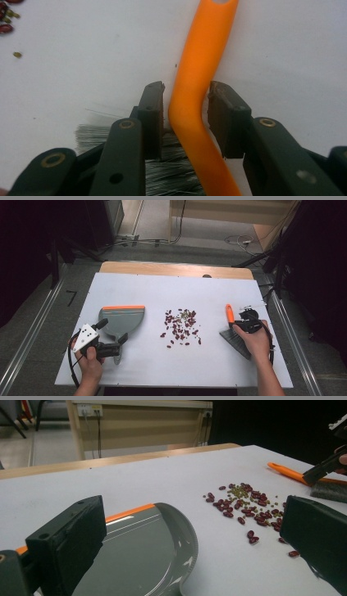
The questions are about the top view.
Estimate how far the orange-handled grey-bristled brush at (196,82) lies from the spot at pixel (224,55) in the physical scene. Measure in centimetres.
4.0 centimeters
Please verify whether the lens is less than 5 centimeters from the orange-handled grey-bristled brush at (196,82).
No
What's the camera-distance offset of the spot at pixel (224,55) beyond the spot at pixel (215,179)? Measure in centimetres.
3.4 centimeters
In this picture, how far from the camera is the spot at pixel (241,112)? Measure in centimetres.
7.1 centimeters
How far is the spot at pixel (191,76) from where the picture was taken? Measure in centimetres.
9.3 centimeters
